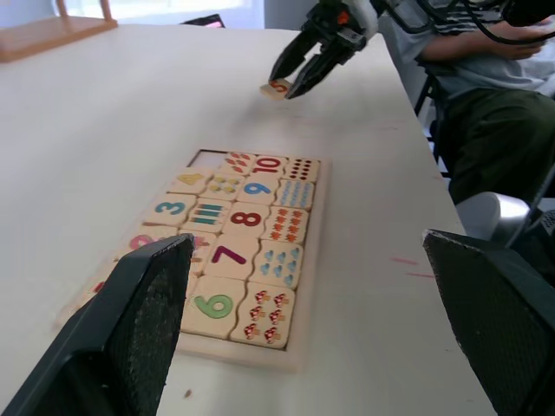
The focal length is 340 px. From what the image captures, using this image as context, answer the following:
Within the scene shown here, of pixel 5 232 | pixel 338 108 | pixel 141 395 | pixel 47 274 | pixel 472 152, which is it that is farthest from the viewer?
pixel 472 152

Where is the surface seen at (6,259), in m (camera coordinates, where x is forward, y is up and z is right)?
(0.213, -0.032, -0.172)

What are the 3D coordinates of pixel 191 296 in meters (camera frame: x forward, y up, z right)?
(0.189, -0.049, -0.048)

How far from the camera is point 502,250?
0.249ft

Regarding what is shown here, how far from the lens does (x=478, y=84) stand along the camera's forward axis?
941 millimetres

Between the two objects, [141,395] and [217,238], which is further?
[217,238]

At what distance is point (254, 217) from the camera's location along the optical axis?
24.7 cm

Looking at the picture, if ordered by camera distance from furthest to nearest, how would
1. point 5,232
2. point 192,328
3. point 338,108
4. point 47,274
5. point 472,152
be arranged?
point 472,152 > point 338,108 > point 5,232 > point 47,274 > point 192,328

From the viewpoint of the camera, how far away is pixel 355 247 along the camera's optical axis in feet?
0.75

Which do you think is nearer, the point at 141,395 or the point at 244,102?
the point at 141,395

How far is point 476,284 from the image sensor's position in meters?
0.08

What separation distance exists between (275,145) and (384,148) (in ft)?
0.37

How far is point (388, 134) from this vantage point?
373 mm

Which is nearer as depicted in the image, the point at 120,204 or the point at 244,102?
the point at 120,204

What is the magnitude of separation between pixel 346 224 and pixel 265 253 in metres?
0.07

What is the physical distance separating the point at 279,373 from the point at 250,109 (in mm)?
332

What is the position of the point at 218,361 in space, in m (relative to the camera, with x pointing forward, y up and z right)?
(0.162, -0.073, -0.028)

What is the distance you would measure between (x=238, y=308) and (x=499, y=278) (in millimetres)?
139

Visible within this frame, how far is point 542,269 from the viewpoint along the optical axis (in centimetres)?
32.5

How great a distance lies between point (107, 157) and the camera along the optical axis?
1.063 ft

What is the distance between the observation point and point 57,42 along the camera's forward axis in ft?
2.17

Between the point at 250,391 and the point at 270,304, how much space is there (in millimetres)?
46

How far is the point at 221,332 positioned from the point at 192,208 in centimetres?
11.1
